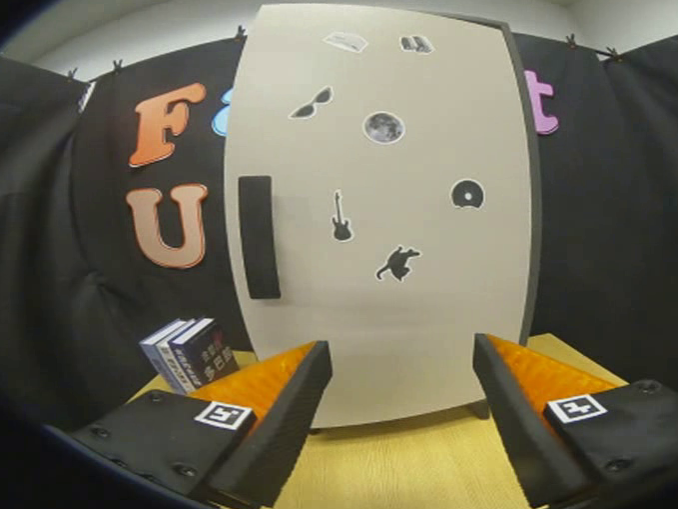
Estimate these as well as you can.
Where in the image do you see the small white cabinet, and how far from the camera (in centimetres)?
[391, 260], 37.6 cm
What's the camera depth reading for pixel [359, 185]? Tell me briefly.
The z-distance from the camera to pixel [359, 185] is 36.1 cm.
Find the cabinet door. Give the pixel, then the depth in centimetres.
[381, 210], 36.7 cm
